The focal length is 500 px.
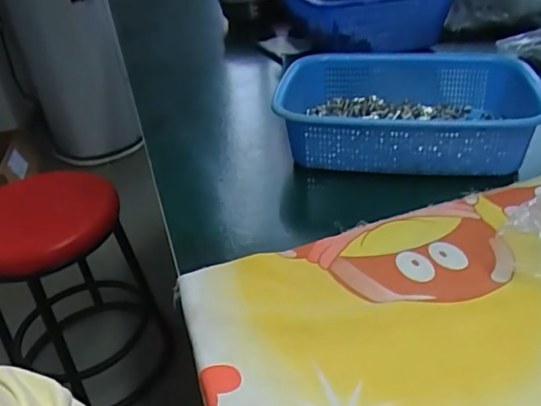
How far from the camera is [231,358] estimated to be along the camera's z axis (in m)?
0.355

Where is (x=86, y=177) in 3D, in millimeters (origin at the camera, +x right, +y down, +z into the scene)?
(-480, -66, 1343)

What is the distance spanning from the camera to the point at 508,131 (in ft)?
1.529

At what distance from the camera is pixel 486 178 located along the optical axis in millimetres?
500

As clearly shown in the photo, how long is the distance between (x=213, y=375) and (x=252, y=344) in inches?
1.36

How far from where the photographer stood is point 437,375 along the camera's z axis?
1.053ft

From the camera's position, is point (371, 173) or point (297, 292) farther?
point (371, 173)

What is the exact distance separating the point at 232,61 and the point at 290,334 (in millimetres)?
820

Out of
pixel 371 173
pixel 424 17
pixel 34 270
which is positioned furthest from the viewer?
pixel 34 270

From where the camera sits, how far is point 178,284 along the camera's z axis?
0.435 meters

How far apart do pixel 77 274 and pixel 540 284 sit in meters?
1.292

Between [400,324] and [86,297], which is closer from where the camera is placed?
[400,324]

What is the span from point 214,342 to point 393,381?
13.0 centimetres

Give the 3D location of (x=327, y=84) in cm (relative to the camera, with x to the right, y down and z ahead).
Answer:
(7.2, -14.9, 63.5)

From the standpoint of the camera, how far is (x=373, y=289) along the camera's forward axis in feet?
1.306

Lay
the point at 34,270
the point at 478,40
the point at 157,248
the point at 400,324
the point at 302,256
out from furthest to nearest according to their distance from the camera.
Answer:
1. the point at 157,248
2. the point at 34,270
3. the point at 478,40
4. the point at 302,256
5. the point at 400,324

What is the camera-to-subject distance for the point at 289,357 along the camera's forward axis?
1.140 feet

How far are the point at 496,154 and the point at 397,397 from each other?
28.7cm

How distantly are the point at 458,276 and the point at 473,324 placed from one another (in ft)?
0.182

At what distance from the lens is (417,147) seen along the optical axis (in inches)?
19.64

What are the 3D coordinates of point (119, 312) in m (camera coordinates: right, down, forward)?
(-0.439, 0.320, 1.499)

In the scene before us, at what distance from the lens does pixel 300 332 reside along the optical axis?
0.365m
